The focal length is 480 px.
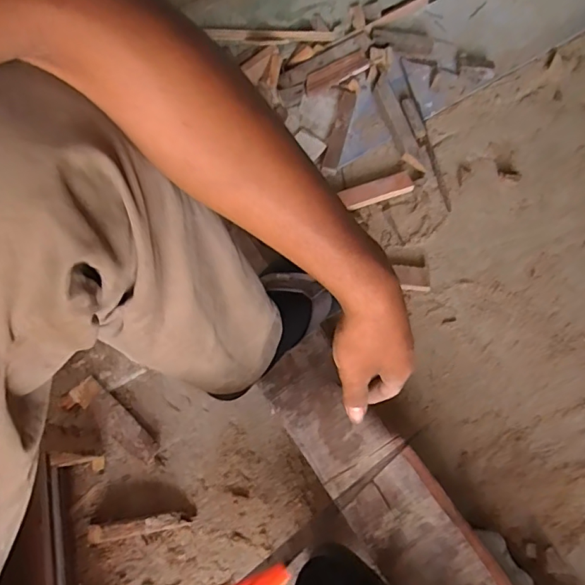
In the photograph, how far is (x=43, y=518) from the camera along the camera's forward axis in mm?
467

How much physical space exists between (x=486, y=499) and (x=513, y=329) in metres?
0.269

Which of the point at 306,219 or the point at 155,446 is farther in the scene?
the point at 155,446

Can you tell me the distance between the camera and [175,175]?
245mm

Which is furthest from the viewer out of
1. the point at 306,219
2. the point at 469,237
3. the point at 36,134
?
the point at 469,237

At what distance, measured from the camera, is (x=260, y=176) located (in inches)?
10.03

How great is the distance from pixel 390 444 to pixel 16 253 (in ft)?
1.719

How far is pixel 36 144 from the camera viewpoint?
18.9cm

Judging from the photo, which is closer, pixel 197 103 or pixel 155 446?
pixel 197 103

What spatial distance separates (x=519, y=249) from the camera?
2.764 feet

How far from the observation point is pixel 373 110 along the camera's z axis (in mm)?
904

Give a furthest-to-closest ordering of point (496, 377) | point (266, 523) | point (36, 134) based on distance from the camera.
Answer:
point (496, 377)
point (266, 523)
point (36, 134)

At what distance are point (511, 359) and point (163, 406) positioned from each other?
550mm

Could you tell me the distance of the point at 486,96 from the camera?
0.950 meters

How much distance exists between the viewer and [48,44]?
0.193m

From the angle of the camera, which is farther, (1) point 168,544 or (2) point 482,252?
(2) point 482,252

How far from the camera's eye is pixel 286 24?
2.975 feet

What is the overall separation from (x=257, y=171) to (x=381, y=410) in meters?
0.580

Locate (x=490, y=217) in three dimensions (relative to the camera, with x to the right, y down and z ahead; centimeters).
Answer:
(35.3, -13.4, 86.1)

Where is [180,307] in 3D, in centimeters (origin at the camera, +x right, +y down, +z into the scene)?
(-7.9, 1.1, 34.0)

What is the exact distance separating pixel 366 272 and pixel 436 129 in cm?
70.9

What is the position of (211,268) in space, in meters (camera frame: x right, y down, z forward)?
(-0.061, -0.018, 0.362)

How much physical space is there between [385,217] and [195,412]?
0.453 metres
